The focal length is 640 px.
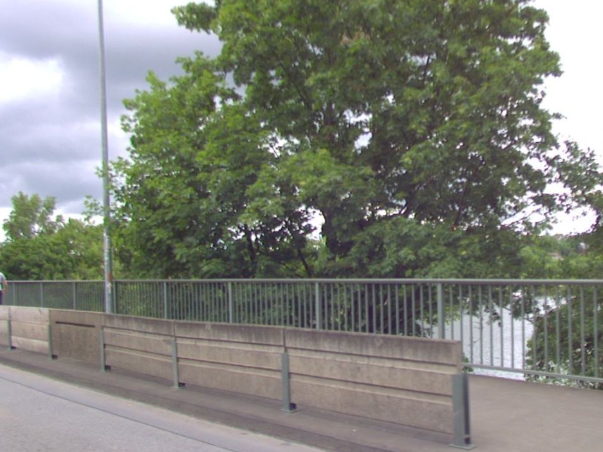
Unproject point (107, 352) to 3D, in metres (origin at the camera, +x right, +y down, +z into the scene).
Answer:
(-2.74, 1.76, 9.46)

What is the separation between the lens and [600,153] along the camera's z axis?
34.5 feet

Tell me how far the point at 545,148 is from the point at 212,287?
6549mm

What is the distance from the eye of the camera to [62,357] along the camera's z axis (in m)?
10.9

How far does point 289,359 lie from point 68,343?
18.3 ft

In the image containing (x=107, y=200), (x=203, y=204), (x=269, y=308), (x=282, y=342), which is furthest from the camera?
(x=107, y=200)

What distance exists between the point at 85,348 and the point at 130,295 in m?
5.00

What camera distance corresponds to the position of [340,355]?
5817 mm

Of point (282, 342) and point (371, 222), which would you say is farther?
point (371, 222)

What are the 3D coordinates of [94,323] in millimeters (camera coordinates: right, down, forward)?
(-3020, 1414, 9845)

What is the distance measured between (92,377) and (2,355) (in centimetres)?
390

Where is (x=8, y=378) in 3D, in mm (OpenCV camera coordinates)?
(-4234, 2183, 9803)

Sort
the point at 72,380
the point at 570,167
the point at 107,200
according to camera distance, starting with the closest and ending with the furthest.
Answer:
1. the point at 72,380
2. the point at 570,167
3. the point at 107,200

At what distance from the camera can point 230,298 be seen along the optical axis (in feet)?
44.0

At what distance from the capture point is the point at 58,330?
35.8ft

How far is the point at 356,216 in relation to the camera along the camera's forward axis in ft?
38.3

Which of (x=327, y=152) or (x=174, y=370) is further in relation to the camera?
(x=327, y=152)

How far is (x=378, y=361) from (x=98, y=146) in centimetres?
1163

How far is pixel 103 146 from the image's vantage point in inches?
616

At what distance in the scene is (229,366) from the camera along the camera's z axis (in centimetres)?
712

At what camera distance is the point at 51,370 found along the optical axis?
32.9 feet

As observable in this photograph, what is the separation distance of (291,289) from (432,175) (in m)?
3.44
